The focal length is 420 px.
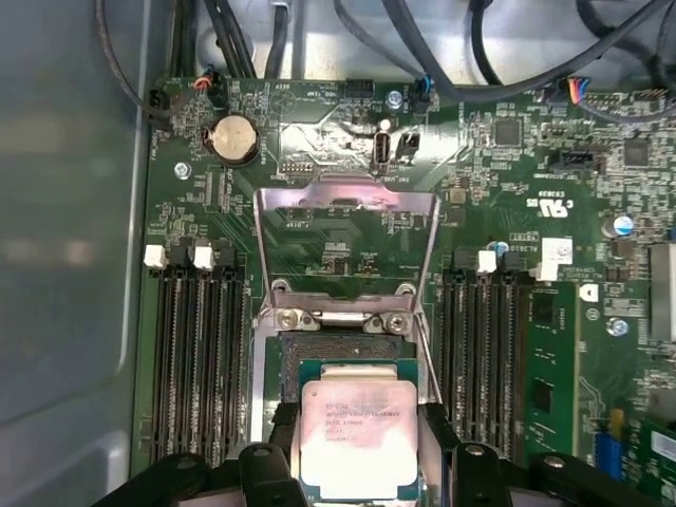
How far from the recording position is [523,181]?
18.7 centimetres

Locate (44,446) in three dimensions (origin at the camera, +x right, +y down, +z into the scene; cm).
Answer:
(-9.3, 6.0, 13.2)

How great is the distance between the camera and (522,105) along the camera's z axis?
189mm

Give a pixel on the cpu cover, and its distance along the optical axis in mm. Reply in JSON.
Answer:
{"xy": [348, 200], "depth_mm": 186}

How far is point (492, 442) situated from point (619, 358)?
67 millimetres

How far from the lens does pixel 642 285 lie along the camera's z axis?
18.3 cm

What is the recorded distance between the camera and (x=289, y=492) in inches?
3.48

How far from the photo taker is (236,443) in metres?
0.179

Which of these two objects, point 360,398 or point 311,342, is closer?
point 360,398

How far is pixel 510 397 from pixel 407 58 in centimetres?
16.5

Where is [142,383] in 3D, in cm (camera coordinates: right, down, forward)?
(-8.4, 5.5, 18.1)

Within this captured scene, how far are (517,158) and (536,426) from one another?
114 millimetres

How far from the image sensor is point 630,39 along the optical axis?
18.5 centimetres

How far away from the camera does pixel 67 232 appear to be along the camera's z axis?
13.9 cm

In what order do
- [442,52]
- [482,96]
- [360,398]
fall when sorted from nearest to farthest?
1. [360,398]
2. [482,96]
3. [442,52]

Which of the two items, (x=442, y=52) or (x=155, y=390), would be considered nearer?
(x=155, y=390)

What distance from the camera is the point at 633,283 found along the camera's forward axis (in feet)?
0.602

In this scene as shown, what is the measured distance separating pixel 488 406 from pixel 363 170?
0.380 ft
